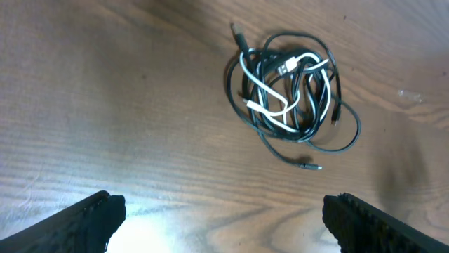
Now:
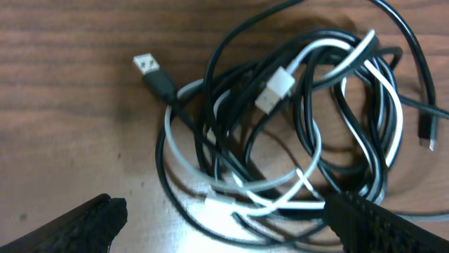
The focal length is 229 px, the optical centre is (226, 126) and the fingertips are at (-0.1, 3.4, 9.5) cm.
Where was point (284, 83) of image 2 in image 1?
[292, 65]
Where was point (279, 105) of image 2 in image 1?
[286, 74]
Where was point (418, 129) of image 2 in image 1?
[332, 115]
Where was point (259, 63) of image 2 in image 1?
[282, 53]
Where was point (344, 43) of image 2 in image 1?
[317, 58]
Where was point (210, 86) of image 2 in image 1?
[262, 52]
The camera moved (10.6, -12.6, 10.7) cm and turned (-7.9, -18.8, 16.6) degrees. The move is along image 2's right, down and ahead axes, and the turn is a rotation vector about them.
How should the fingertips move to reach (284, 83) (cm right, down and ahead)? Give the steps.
Same point in image 1: (292, 65)
Lens distortion: small
Without the rotation = (292, 65) rotated by (7.9, 18.8, -16.6) degrees = (360, -16)
Shift in y = -16 − 83 = -99 px
Pixels from centre = -16 − 126 = -142 px
Depth = (focal length × move down − pixels from centre × move ahead) / shift = (229 × (-12.6) − (-142) × 10.7) / (-99) = (-2885.4 − (-1519.4)) / (-99) = -1366 / (-99) = 13.8 cm
Right of the camera = (x − centre x) × depth / focal length = (284 − 226) × 13.8 / 229 = 3.5 cm
Down from the camera = (y − centre y) × depth / focal length = (83 − 126) × 13.8 / 229 = -2.6 cm
Offset = (right, down, depth) − fingertips = (3.5, -2.6, 13.8) − (-0.1, 3.4, 9.5) = (3.6, -6.0, 4.3) cm
Is that point where the fingertips would close? no
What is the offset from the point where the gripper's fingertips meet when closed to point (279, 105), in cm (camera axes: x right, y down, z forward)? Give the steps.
Same point in image 1: (286, 74)
Lens distortion: small
Without the rotation = (286, 74) rotated by (7.9, 18.8, -16.6) degrees = (355, -2)
Shift in y = -2 − 105 = -107 px
Pixels from centre = -2 − 126 = -128 px
Depth = (focal length × move down − pixels from centre × move ahead) / shift = (229 × (-12.6) − (-128) × 10.7) / (-107) = (-2885.4 − (-1369.6)) / (-107) = -1515.8 / (-107) = 14.2 cm
Right of the camera = (x − centre x) × depth / focal length = (279 − 226) × 14.2 / 229 = 3.3 cm
Down from the camera = (y − centre y) × depth / focal length = (105 − 126) × 14.2 / 229 = -1.3 cm
Offset = (right, down, depth) − fingertips = (3.3, -1.3, 14.2) − (-0.1, 3.4, 9.5) = (3.4, -4.7, 4.7) cm
Is that point where the fingertips would close? no
